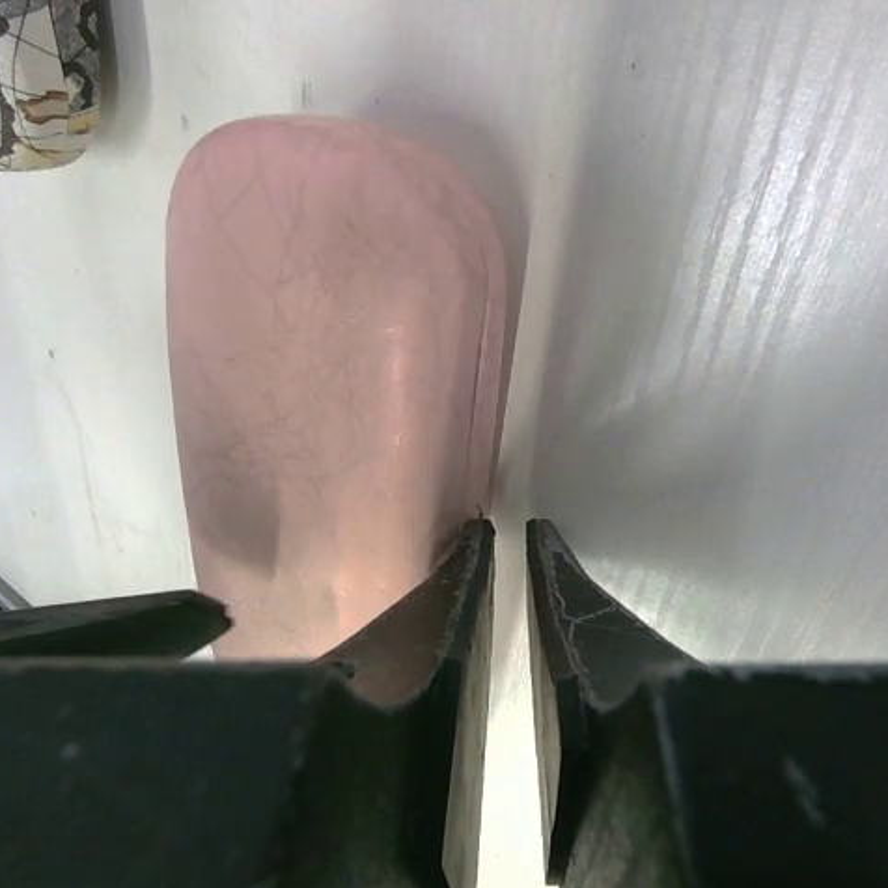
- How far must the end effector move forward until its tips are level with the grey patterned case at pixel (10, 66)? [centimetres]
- Still 7.7 cm.
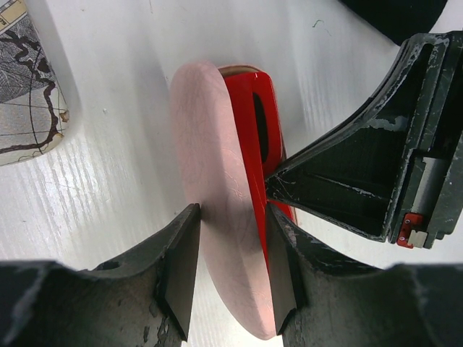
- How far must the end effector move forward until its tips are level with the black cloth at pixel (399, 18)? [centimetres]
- Still 15.4 cm.
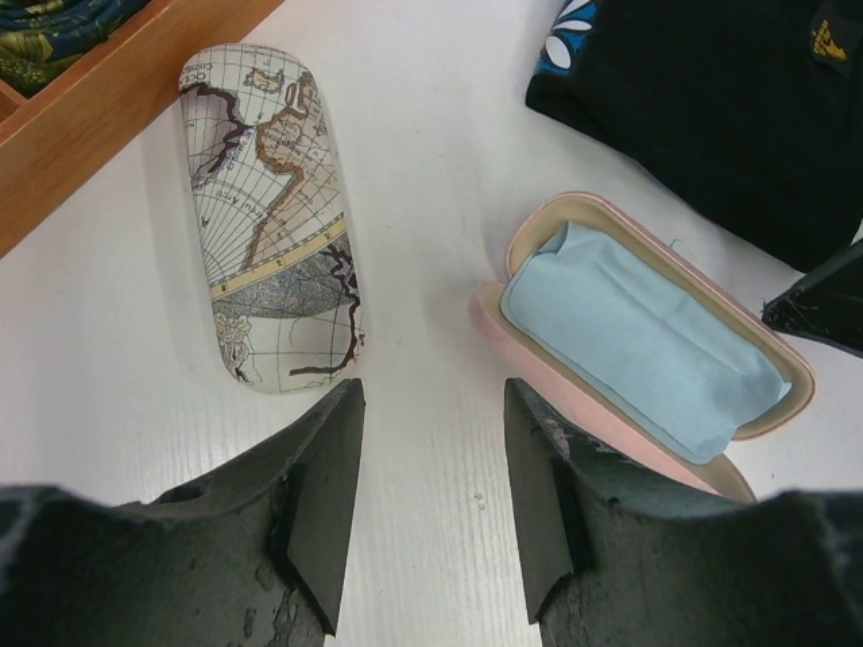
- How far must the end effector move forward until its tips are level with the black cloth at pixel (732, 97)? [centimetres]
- Still 20.7 cm.
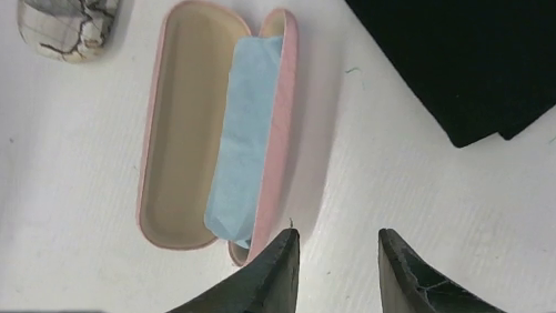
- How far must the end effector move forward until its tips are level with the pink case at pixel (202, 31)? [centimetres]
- Still 17.0 cm.
